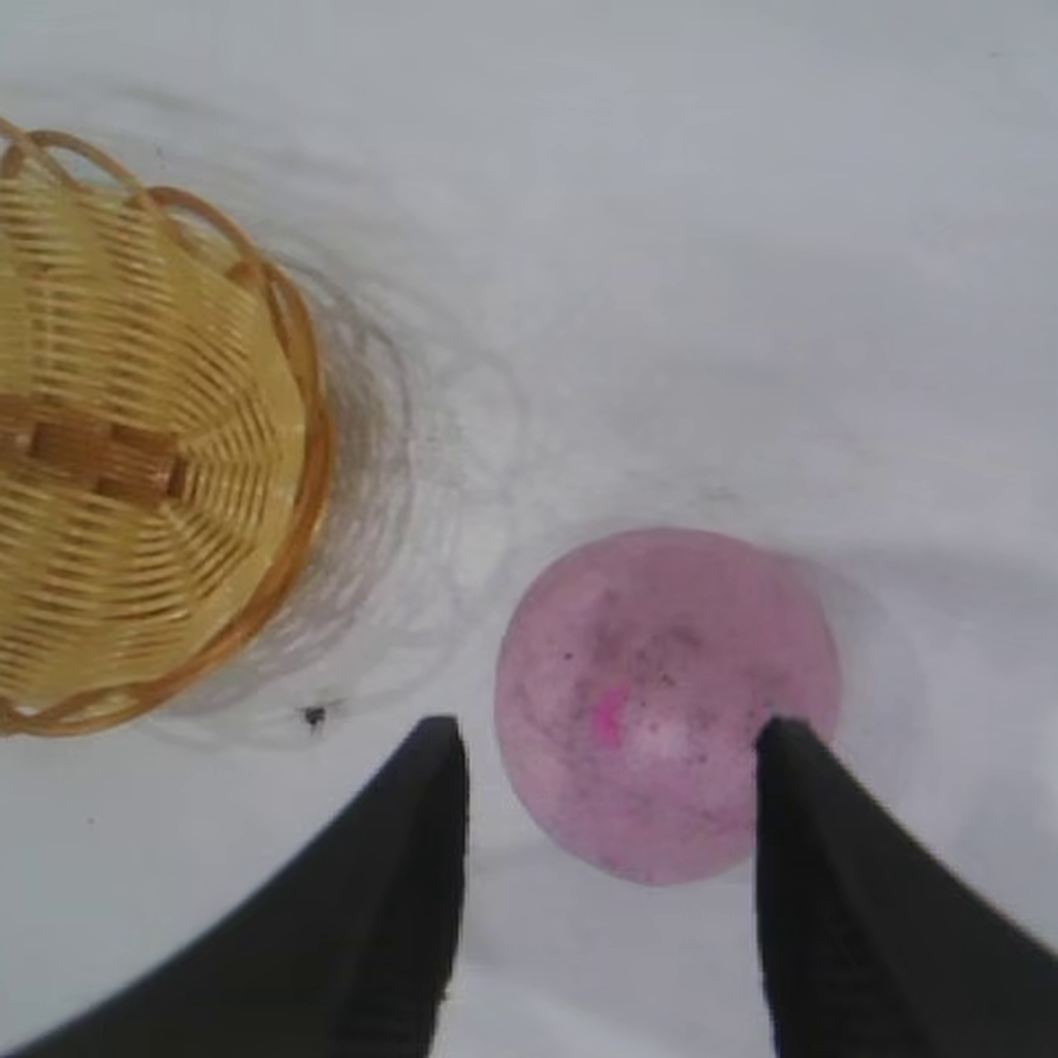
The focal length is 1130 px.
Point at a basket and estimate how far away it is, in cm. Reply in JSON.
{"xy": [91, 422], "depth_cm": 25.7}
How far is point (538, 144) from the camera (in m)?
0.252
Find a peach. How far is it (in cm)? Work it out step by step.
Pixel: (668, 702)
Edges: (607, 870), (718, 535)
Apparent size = √((718 − 607)² + (870 − 535)²) = 353 px
True size ≈ 6.6 cm
Depth = focal length × true size ÷ apparent size = 1130 × 6.6 ÷ 353 = 21.1 cm
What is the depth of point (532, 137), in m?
0.252
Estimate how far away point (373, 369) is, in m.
0.251
